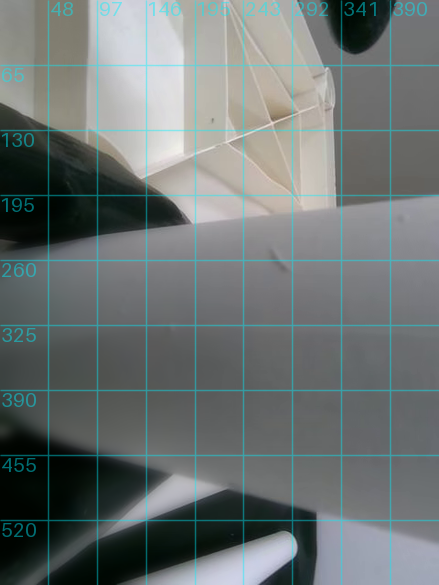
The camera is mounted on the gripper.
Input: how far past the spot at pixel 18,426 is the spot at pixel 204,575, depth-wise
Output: 0.195 meters
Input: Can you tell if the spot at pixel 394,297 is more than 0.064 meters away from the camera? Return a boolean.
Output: False
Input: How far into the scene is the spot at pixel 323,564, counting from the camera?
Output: 0.450 meters
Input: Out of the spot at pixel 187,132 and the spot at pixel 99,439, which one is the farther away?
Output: The spot at pixel 187,132
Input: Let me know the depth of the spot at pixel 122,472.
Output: 0.061 meters
